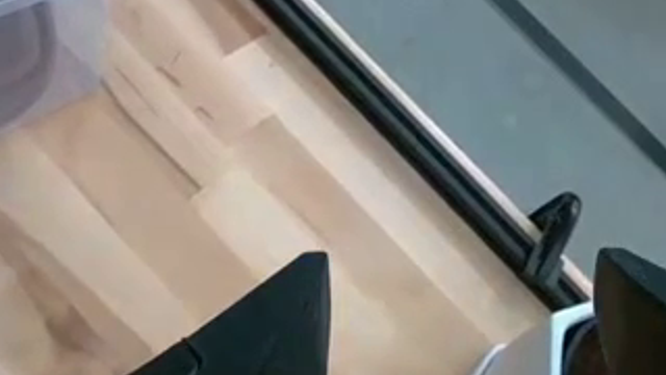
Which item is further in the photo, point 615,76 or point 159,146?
point 615,76

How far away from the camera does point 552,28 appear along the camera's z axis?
186.6 centimetres

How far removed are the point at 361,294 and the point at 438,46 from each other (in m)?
1.364

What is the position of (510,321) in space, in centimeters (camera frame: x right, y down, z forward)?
(12.5, 9.4, 46.6)

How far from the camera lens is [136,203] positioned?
0.436 metres

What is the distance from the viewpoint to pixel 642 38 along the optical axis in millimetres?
1962

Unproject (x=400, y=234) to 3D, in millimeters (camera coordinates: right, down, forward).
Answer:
(48, 33, 474)

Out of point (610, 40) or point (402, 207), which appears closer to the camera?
point (402, 207)

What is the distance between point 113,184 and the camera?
43.8cm

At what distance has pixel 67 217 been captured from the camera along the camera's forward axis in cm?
42.3

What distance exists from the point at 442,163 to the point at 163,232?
198 millimetres

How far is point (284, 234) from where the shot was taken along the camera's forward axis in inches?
17.79

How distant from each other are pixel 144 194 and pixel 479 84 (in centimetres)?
138.8

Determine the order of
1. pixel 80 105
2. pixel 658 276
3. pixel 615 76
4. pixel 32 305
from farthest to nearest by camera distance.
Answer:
pixel 615 76
pixel 80 105
pixel 32 305
pixel 658 276

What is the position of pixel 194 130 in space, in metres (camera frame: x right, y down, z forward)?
(-0.091, -0.039, 0.467)

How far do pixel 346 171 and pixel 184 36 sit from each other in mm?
151

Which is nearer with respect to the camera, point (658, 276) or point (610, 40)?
point (658, 276)

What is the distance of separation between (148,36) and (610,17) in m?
1.803

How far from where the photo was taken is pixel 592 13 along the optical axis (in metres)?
1.941

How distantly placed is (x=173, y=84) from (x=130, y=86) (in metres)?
0.028

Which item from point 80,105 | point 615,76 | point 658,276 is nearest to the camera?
point 658,276

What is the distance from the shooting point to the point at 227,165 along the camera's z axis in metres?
0.462

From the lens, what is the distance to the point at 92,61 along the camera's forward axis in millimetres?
431
